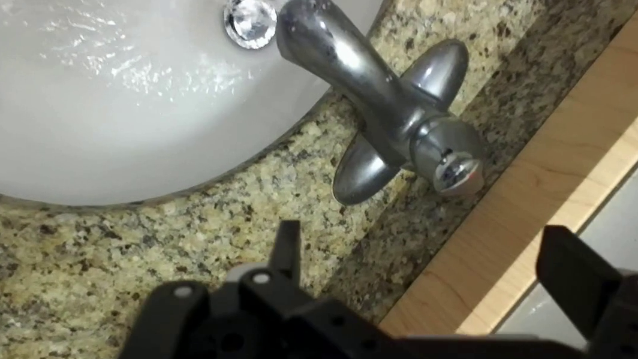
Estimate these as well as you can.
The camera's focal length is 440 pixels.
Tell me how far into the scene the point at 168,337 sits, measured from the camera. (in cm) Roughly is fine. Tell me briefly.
The camera is separated from the point at 168,337 by 9 cm.
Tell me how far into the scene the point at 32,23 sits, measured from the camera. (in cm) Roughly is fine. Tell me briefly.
The camera is separated from the point at 32,23 by 27 cm.
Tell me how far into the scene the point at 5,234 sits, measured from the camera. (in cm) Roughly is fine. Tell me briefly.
The camera is separated from the point at 5,234 by 30 cm.
